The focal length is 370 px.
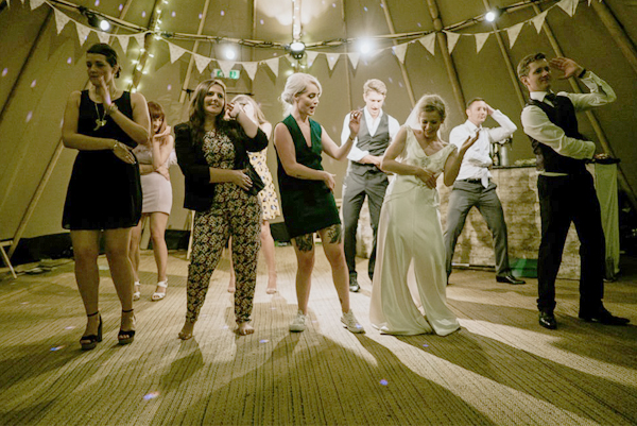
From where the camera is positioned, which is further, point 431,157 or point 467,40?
point 467,40

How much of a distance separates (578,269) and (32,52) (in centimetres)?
533

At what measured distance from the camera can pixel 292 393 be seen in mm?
1330

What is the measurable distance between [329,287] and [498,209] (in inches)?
60.9

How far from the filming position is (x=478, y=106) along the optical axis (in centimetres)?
299

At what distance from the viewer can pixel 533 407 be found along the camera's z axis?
1.21m

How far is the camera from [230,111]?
193 centimetres

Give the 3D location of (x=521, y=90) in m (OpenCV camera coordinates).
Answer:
(2.65, -1.59, 4.82)

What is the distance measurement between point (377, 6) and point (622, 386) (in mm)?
5279

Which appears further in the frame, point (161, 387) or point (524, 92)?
point (524, 92)

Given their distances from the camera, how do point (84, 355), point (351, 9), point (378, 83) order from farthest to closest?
point (351, 9) → point (378, 83) → point (84, 355)

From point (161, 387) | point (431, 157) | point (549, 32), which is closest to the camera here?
point (161, 387)

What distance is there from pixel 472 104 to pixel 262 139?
1.99 m

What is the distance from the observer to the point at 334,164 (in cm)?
578

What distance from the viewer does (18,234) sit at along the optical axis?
399cm

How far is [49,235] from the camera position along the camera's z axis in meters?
4.51

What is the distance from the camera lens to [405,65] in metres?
5.36

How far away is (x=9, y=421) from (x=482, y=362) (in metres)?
1.72

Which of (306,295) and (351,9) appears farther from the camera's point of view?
(351,9)

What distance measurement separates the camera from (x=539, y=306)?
2068 mm

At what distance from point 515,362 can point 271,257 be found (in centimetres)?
189

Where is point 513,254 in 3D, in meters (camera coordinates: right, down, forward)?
(1.81, 0.38, 3.43)

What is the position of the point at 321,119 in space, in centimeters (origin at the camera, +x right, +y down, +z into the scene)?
(4, -143, 568)
